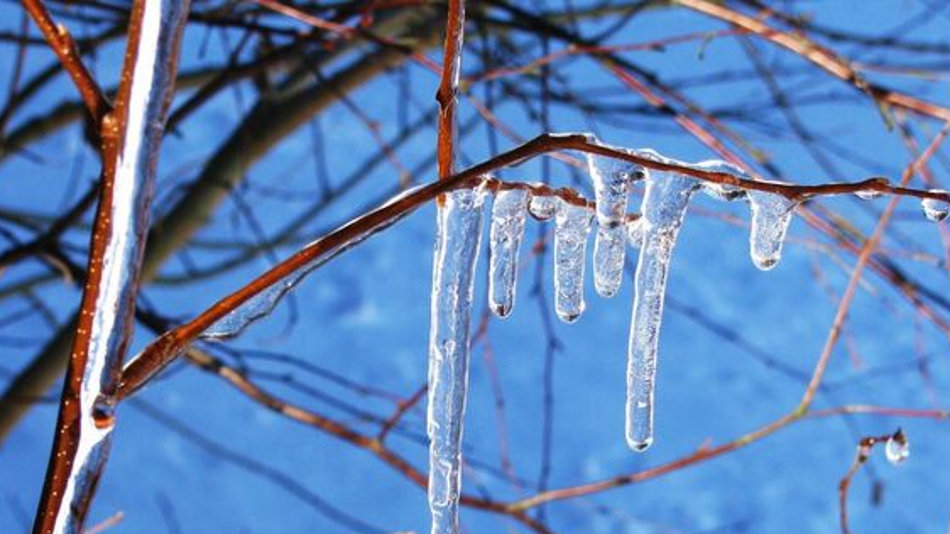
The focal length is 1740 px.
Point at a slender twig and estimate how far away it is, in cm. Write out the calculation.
Location: (438, 188)
Opposite edges: (127, 370), (945, 195)
Apparent size = √((945 - 127)² + (370 - 195)²) = 837 px
True size ≈ 16.5 cm
Distance from the camera = focal length × true size / apparent size = 1740 × 16.5 / 837 = 34.3 cm
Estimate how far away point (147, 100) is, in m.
0.338
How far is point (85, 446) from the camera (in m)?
0.343
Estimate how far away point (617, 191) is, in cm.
37.6
